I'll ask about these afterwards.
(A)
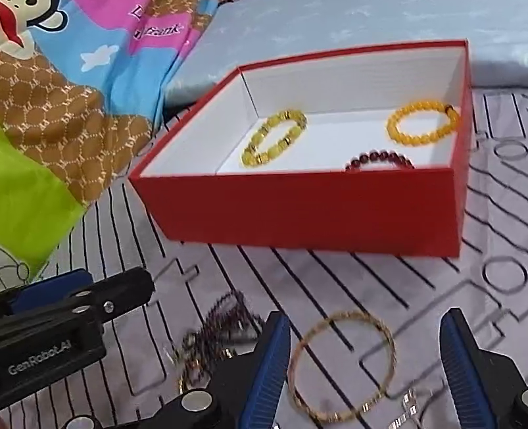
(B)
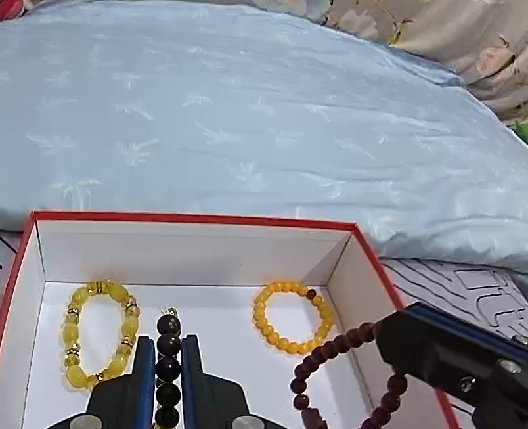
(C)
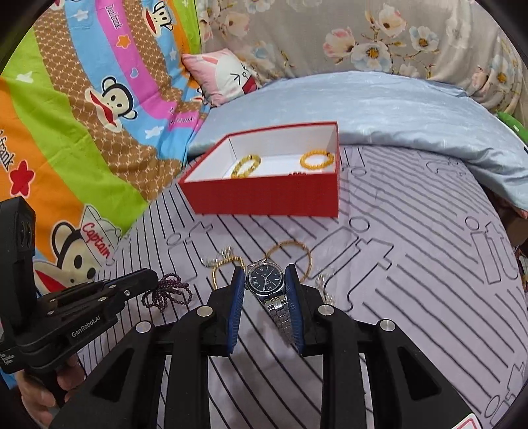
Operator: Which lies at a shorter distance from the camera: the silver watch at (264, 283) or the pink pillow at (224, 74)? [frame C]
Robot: The silver watch.
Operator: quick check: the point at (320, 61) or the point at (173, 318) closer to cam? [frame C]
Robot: The point at (173, 318).
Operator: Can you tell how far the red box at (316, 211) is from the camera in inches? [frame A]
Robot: 9.1 inches.
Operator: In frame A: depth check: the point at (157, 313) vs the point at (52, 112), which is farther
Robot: The point at (52, 112).
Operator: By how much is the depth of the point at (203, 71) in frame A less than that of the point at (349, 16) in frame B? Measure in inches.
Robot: 19.8 inches.
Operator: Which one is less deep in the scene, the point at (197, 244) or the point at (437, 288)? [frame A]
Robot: The point at (437, 288).
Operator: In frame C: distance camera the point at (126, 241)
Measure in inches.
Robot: 13.0 inches.
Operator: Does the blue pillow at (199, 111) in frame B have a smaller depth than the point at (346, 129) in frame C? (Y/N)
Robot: N.
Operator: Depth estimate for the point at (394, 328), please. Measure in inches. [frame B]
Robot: 5.0 inches.
